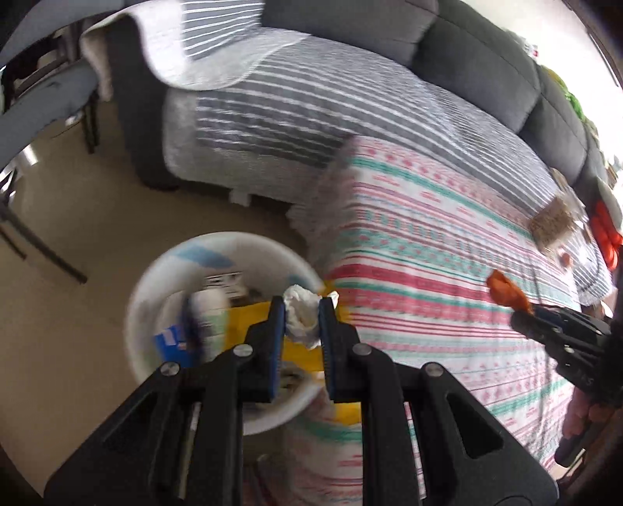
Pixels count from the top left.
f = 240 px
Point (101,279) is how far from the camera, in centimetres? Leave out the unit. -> 44.2
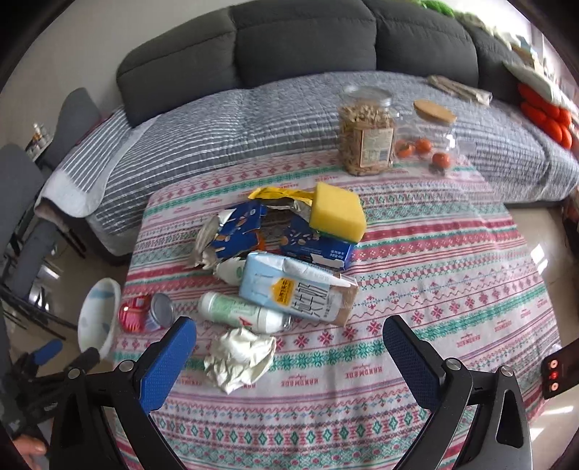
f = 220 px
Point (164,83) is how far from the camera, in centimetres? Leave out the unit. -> 60.0
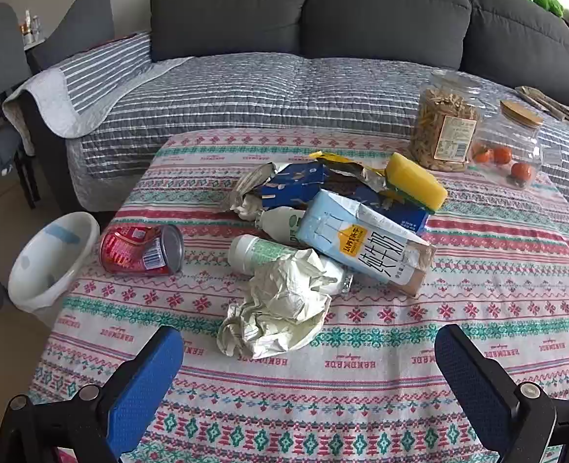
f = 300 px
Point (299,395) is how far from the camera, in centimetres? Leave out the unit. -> 20.3
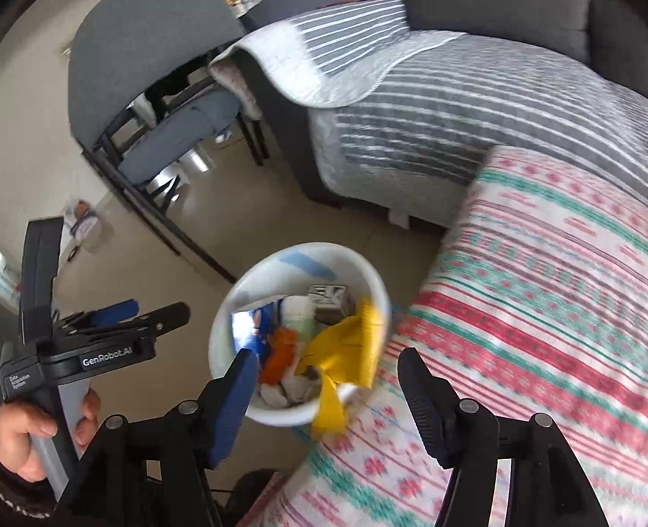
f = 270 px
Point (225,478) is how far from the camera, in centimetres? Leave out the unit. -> 43.0
